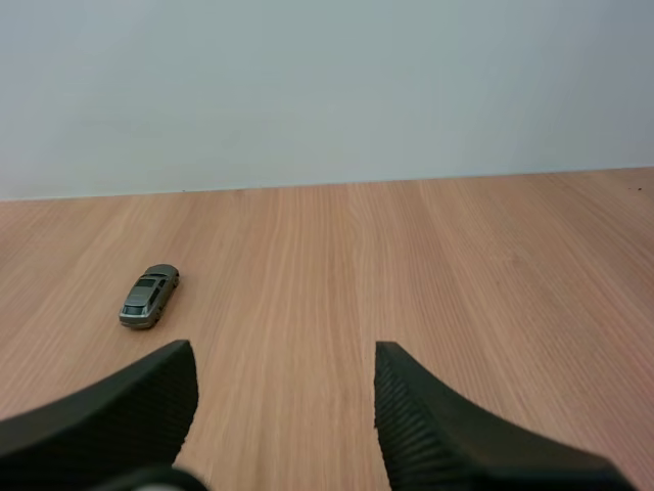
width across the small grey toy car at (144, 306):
28 mm.
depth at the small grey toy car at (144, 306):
296 mm.
